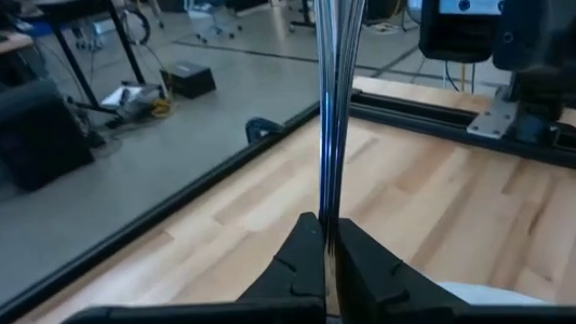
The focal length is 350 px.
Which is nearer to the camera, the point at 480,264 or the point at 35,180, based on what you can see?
the point at 480,264

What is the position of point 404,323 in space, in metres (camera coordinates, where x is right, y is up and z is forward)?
(0.017, -0.024, 0.050)

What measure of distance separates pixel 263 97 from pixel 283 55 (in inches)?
47.12

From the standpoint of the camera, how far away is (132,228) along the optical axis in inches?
19.09

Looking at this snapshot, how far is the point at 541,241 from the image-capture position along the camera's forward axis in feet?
1.227

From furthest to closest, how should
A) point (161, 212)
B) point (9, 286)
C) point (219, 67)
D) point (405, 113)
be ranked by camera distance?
point (219, 67) → point (9, 286) → point (405, 113) → point (161, 212)

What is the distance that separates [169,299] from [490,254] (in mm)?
360

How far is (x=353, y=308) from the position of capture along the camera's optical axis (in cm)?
7.5

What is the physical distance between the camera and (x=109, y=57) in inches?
174.00

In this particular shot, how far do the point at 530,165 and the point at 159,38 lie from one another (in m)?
5.562

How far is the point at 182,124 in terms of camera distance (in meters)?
2.906

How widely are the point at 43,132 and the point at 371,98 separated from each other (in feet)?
7.798

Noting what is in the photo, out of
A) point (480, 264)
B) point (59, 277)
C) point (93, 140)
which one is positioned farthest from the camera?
point (93, 140)

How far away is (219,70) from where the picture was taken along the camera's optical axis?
3.954 m

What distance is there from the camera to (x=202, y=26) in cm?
522.8

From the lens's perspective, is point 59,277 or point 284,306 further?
point 59,277

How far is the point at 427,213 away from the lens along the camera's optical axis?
1.443 feet

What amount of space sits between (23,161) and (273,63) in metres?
2.513

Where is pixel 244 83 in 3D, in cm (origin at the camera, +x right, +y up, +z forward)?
(-42.3, 77.0, 349.7)

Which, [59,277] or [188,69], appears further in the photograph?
[188,69]

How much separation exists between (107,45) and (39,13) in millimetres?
2055

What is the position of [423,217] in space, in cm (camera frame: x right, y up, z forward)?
(17.1, -7.1, 43.5)

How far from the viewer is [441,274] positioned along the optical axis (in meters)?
0.361
